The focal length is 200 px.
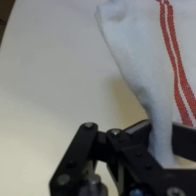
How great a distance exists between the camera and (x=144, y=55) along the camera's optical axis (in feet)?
0.476

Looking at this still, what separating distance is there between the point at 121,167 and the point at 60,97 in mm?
156

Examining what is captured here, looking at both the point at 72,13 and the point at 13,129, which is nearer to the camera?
the point at 72,13

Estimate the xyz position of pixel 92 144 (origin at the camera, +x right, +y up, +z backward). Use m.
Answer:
(-0.003, -0.026, -0.113)

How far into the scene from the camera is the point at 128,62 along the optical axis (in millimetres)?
146

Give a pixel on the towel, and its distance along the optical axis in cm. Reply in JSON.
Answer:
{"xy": [142, 62], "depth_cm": 14.5}

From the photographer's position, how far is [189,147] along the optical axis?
0.337 ft

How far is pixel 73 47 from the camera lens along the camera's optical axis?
9.10 inches

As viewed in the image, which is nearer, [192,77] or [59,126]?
[192,77]

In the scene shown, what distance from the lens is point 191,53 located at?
211mm

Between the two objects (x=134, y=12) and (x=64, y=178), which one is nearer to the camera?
(x=64, y=178)

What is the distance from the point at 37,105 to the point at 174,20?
0.607 feet

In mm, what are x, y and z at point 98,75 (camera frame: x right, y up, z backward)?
(1, 27, -234)

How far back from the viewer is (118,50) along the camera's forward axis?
145mm

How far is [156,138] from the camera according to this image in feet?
0.380

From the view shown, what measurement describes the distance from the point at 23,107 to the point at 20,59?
0.057m

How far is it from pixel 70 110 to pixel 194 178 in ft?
0.593

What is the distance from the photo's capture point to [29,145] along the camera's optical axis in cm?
26.6
